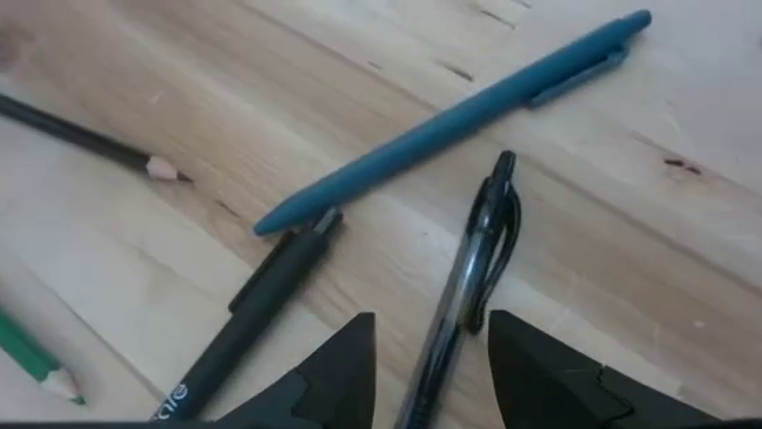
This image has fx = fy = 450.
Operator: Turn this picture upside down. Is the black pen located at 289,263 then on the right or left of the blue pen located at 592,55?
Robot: Right.
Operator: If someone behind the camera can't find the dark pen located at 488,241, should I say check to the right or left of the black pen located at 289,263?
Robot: Right.
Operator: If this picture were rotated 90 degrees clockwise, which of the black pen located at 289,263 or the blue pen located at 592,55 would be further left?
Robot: The black pen.
